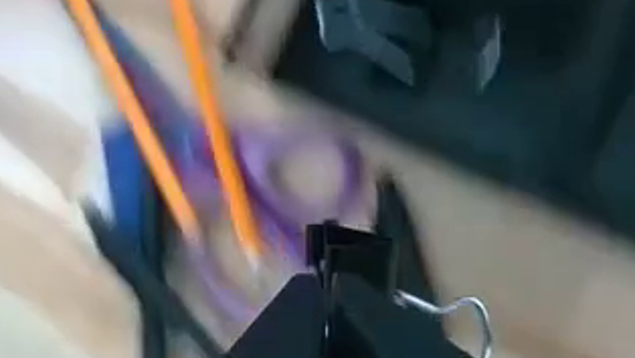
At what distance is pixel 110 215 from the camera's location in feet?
0.90

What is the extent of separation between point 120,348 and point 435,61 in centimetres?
17.1

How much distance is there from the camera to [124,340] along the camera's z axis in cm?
26.9

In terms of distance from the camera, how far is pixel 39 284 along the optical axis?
29.1 cm

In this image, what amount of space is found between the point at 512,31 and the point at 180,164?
133mm

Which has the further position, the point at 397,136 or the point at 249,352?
the point at 397,136

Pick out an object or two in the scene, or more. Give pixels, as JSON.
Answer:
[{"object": "tiny black binder clip", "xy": [344, 259]}]

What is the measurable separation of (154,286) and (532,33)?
16.9cm

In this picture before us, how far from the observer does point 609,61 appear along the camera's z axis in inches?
8.03

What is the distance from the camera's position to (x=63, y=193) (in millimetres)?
290

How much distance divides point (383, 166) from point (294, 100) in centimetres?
4.4

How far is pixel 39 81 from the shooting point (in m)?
0.30

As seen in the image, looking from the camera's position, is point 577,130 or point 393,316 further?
point 577,130

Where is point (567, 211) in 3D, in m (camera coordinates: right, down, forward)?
(0.076, 0.010, 0.206)

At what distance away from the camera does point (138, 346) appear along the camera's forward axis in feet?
0.87

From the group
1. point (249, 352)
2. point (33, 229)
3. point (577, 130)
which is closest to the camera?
point (249, 352)

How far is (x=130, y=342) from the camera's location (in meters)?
0.27

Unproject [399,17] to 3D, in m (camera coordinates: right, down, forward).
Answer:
(0.028, -0.056, 0.233)
